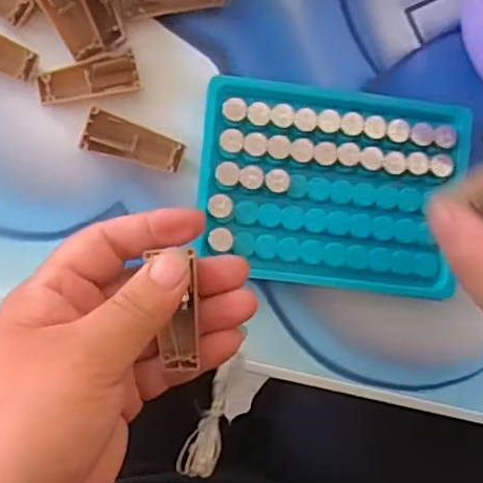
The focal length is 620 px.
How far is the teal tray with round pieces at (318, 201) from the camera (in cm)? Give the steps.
Opposite edges: (203, 135), (468, 166)
Physical span: about 12.9 cm
Span in the image = sqrt((468 - 203)^2 + (166 - 135)^2) = 267 px
Distance = focal length * physical span / span in the image = 620 * 12.9 / 267 = 30.0 cm
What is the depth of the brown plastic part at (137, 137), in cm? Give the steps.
Opposite edges: (84, 126), (180, 162)
Physical span: about 5.0 cm
Span in the image = sqrt((180 - 84)^2 + (162 - 126)^2) = 103 px
Distance = focal length * physical span / span in the image = 620 * 5.0 / 103 = 30.1 cm
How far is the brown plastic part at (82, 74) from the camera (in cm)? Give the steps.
Opposite edges: (38, 91), (136, 68)
Physical span: about 4.8 cm
Span in the image = sqrt((136 - 38)^2 + (91 - 68)^2) = 101 px
Distance = focal length * physical span / span in the image = 620 * 4.8 / 101 = 29.5 cm
